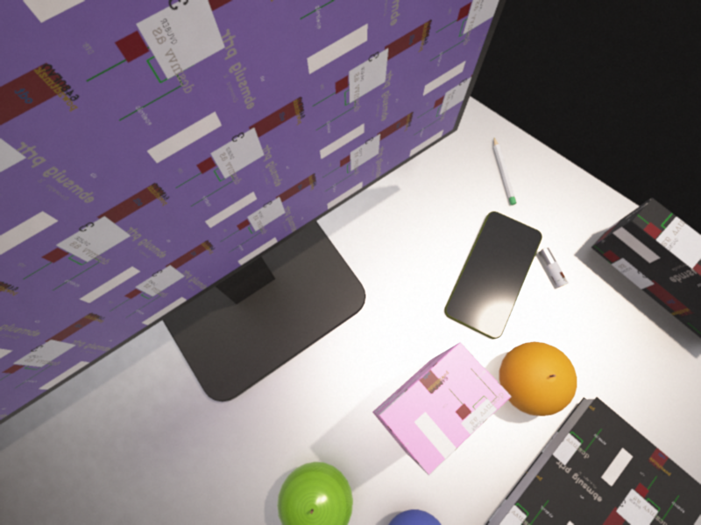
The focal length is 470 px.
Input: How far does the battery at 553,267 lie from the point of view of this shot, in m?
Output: 0.571 meters
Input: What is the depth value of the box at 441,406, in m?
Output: 0.383 meters
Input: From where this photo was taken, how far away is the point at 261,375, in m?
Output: 0.541 meters
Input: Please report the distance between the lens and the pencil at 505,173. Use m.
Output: 0.614 meters
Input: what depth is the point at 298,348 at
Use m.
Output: 0.550 meters
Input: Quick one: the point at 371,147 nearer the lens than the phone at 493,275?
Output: yes
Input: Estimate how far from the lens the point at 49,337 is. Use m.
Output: 0.341 meters
